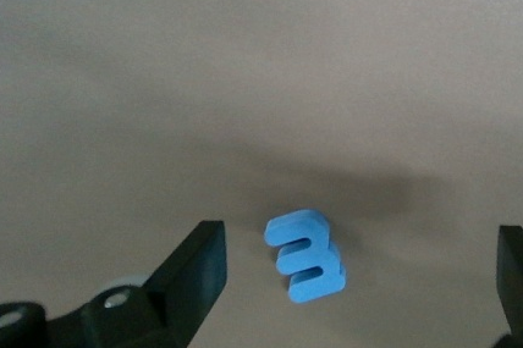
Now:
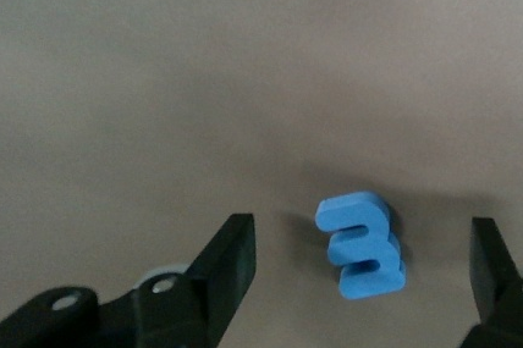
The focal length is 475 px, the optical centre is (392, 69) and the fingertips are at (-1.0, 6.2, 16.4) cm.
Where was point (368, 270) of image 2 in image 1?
[313, 276]
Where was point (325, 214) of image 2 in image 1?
[273, 231]
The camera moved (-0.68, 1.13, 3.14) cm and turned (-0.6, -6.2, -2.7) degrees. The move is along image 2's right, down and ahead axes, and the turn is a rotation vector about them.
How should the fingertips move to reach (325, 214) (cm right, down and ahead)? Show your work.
In image 1: (273, 231)
Lens distortion: small
With the camera's turn undone = (273, 231) rotated by (0.6, 6.2, 2.7) degrees = (320, 218)
Shift in x = 320 - 325 = -5 px, too small to triangulate
Depth by eye: about 15.8 cm
Right of the camera = (x - centre x) * depth / focal length = (325 - 392) * 15.8 / 475 = -2.2 cm
Down from the camera = (y - centre y) * depth / focal length = (214 - 69) * 15.8 / 475 = 4.8 cm
Offset = (right, down, depth) - fingertips = (-2.2, 4.8, 15.8) - (-1.0, 6.2, 16.4) = (-1.2, -1.4, -0.6) cm
Would the fingertips close on that exact spot? maybe
